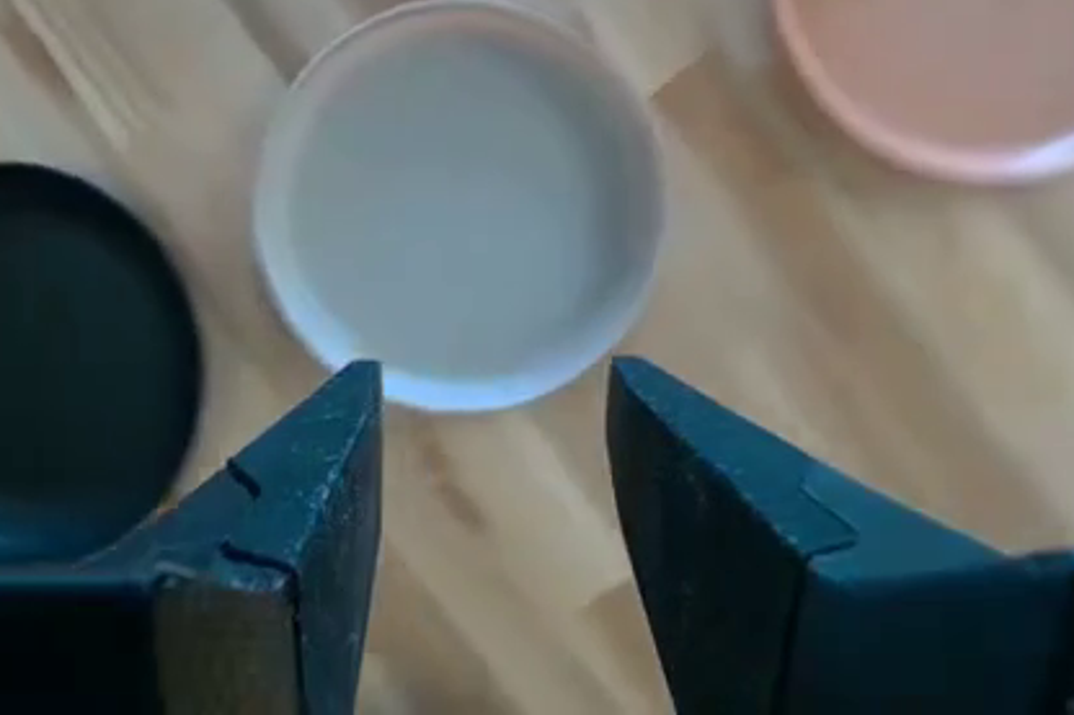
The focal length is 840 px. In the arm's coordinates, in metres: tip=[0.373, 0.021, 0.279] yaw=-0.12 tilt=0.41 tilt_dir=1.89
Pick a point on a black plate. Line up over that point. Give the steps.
Black plate: at (11, 323)
Where the gripper would land: (556, 296)
Offset right in the image ≈ -0.272 m
Offset up in the image ≈ -0.017 m
Image right, in the arm's axes = (cos(yaw), sin(yaw)) = (cos(-0.12), sin(-0.12)) = (0.993, -0.120)
Image up, in the arm's axes = (-sin(yaw), cos(yaw)) = (0.120, 0.993)
Move = offset right · image right + offset up · image up = -0.272 · (0.993, -0.120) + (-0.017) · (0.120, 0.993) = (-0.272, 0.016) m
New position = tip + move = (0.373, 0.021) + (-0.272, 0.016) = (0.101, 0.037) m
Length of the move = √((-0.272)² + 0.016²) = 0.272 m
Lined up already (within 0.02 m)? 0.272 ≥ 0.02, so no
